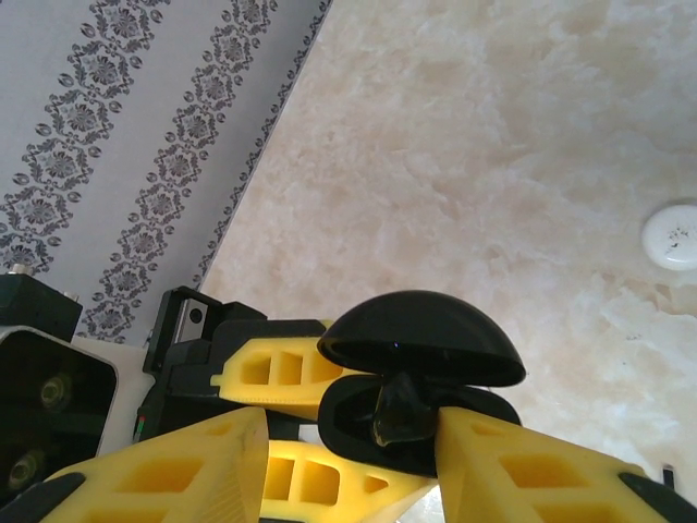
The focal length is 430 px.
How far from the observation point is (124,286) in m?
0.602

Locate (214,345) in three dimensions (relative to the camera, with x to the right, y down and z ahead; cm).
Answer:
(-4.5, 2.6, 14.2)

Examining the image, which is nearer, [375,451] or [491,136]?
[375,451]

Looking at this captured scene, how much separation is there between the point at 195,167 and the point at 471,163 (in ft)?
1.294

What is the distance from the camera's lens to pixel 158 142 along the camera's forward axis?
566mm

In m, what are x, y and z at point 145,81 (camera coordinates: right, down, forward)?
(-0.253, -0.230, 0.528)

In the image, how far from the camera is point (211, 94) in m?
0.598

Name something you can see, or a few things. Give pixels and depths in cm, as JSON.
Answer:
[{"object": "black earbud", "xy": [399, 410], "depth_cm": 9.5}]

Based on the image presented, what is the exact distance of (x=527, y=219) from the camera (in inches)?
15.39

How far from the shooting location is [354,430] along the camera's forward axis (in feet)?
0.345

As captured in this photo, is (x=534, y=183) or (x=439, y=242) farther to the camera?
(x=439, y=242)

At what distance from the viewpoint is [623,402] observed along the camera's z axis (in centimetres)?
32.0

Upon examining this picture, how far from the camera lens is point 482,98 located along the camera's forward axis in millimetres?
444

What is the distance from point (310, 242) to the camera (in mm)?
525

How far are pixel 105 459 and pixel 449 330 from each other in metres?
0.067

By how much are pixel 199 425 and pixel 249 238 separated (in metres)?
0.522

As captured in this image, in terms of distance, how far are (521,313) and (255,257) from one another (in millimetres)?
343

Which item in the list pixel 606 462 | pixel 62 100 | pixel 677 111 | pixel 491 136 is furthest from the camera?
pixel 62 100
